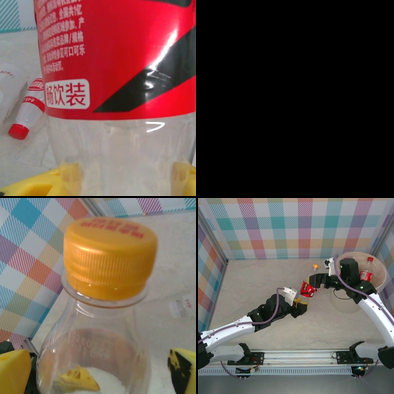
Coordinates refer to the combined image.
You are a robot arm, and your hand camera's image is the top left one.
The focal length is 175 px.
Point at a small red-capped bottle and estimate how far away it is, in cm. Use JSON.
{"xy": [27, 113], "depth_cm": 32.0}
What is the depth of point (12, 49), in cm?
47.4
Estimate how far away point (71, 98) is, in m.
0.062
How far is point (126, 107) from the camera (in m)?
0.059
